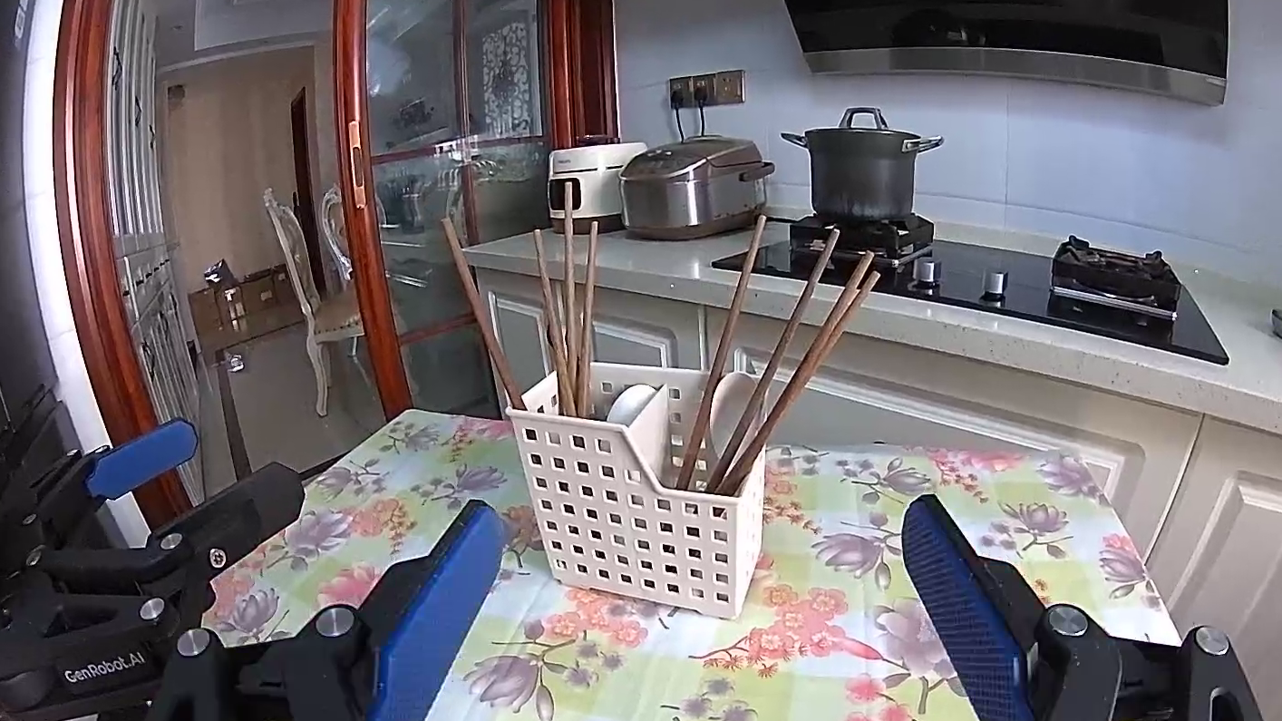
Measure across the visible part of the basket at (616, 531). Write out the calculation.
True size ≈ 16.1 cm
Edges: (623, 595), (644, 366)
Size in pixels = √((644 − 623)² + (595 − 366)²) = 230 px
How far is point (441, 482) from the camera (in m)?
0.513
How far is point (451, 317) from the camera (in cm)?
153.6
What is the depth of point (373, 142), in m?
1.200
